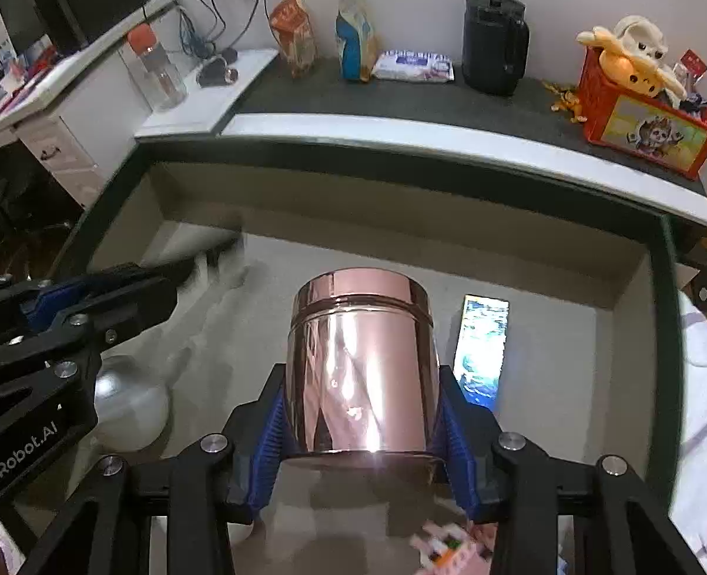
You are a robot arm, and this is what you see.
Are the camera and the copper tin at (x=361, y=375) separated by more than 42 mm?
yes
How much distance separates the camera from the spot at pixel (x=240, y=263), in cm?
19.1 cm
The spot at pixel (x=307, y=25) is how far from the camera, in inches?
29.7 in
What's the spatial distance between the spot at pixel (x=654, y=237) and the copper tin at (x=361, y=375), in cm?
13.6 cm
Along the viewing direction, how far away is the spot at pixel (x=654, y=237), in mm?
114 mm
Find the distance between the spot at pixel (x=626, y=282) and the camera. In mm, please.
136 mm
